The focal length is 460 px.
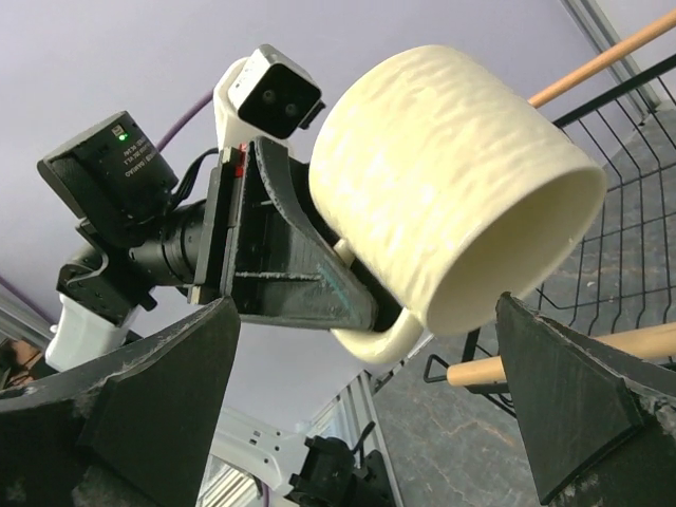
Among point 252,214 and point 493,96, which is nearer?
point 493,96

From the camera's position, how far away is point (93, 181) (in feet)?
0.893

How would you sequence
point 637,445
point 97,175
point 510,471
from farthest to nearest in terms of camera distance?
1. point 510,471
2. point 97,175
3. point 637,445

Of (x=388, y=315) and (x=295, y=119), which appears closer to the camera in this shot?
(x=388, y=315)

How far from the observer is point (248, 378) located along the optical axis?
2.897 feet

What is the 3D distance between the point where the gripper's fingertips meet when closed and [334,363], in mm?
773

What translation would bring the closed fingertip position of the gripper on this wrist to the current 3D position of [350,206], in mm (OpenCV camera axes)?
(-4, -35, 28)

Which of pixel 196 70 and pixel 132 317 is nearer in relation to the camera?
pixel 132 317

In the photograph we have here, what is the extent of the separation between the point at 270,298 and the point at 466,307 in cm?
10.0

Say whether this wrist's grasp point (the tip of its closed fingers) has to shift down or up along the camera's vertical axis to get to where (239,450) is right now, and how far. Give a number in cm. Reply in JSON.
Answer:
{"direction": "down", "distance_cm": 21.4}

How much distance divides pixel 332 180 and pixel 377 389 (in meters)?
0.725

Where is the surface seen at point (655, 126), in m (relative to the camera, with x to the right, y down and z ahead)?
(0.516, -0.208, 0.702)

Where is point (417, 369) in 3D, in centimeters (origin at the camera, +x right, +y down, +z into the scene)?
(13.7, 19.7, 76.9)

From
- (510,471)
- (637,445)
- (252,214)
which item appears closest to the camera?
(637,445)

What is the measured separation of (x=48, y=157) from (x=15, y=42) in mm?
550

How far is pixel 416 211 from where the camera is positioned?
156mm

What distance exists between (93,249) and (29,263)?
54.8 cm

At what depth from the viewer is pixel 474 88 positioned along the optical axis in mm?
166

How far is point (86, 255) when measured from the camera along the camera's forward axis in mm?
334

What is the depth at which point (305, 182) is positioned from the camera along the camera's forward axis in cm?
26.1

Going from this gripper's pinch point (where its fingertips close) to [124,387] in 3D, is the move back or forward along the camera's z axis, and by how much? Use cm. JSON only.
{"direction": "back", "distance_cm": 6.6}

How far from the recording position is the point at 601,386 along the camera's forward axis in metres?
0.079

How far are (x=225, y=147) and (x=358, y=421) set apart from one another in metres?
0.655

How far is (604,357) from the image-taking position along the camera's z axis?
0.089m

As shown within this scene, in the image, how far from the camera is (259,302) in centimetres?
24.1

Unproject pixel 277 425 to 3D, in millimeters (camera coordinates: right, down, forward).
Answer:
(-120, 345, 925)

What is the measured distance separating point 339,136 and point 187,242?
0.141 m
